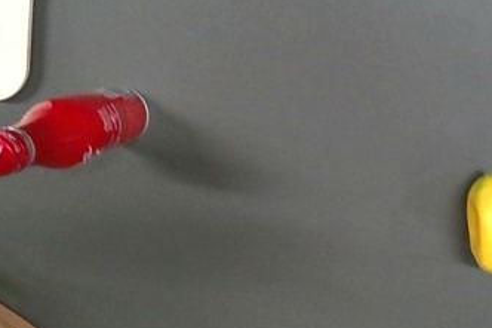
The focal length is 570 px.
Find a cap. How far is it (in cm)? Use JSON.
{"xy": [3, 152], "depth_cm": 34.1}
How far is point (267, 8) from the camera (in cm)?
48.7
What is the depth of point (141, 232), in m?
0.54
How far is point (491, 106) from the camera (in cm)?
49.2
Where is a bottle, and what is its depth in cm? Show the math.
Location: (62, 131)
Edge pixels: (55, 98), (67, 167)
Size in the image = √((67 − 55)² + (167 − 98)²) = 70 px
True size ≈ 5.1 cm
Depth = focal length × true size / size in the image = 570 × 5.1 / 70 = 41.5 cm
